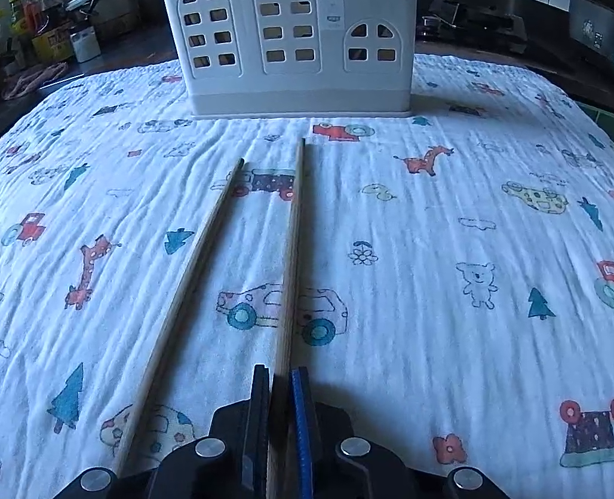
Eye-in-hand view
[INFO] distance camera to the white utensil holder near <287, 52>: 9.9 inches
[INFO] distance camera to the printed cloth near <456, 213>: 7.5 inches
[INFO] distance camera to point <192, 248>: 7.0 inches
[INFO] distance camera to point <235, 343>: 5.5 inches
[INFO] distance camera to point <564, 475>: 3.6 inches
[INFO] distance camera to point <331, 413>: 3.8 inches
